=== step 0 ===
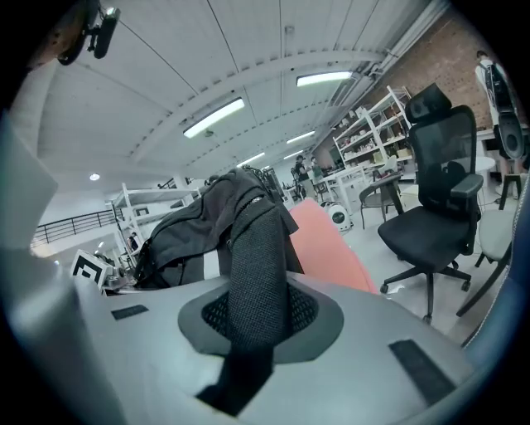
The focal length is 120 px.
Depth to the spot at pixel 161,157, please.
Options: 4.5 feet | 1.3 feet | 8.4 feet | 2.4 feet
8.4 feet

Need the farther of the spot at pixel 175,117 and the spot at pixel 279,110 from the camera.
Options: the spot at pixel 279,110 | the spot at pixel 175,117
the spot at pixel 279,110

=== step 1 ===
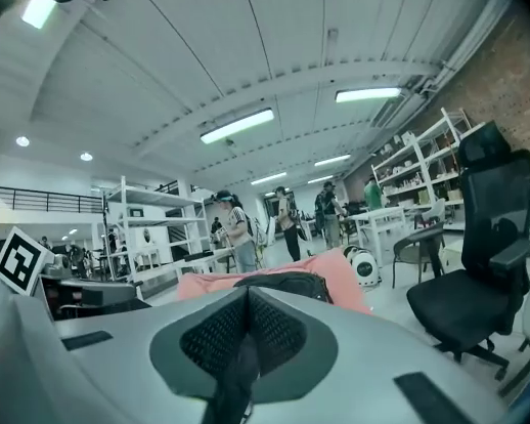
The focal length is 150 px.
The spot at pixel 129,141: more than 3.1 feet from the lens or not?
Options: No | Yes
Yes

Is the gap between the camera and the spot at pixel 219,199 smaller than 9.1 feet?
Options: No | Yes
Yes

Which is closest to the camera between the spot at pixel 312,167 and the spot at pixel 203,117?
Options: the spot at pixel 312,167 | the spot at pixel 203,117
the spot at pixel 203,117

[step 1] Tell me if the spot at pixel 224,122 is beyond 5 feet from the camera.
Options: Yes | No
Yes

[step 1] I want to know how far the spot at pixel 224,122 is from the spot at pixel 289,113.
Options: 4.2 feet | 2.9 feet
4.2 feet

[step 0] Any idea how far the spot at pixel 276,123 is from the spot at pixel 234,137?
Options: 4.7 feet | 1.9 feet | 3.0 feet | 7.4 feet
4.7 feet

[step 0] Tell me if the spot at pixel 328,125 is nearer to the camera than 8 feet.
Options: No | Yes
No

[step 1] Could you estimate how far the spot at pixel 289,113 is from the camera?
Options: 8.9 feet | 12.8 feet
8.9 feet

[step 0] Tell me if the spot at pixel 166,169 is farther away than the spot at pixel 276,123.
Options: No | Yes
No

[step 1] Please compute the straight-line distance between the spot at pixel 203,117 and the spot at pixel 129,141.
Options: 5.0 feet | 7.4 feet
5.0 feet

